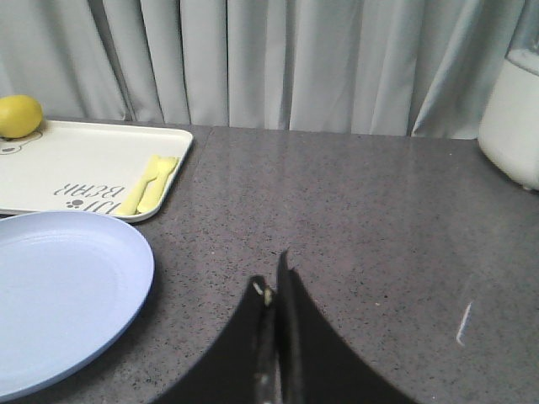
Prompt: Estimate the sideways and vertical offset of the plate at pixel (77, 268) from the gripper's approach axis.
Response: It's 0.198 m to the left and 0.152 m down in the gripper's frame.

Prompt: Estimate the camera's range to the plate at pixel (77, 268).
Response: I'd estimate 0.427 m.

